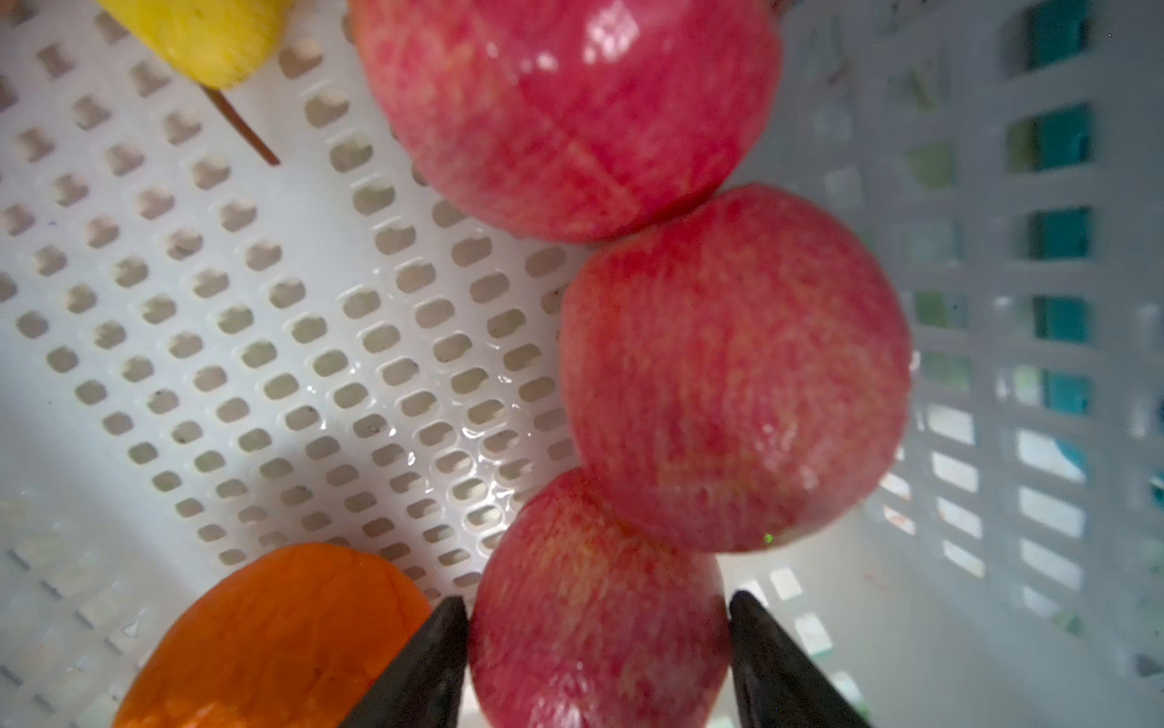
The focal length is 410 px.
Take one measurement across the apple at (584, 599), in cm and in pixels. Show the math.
Actual size ≈ 4.9 cm
Opposite edges: (476, 599), (722, 599)
Size in the image = 722 - 476 = 246 px
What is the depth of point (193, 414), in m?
0.11
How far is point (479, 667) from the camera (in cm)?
7.7
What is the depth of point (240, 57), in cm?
7.4
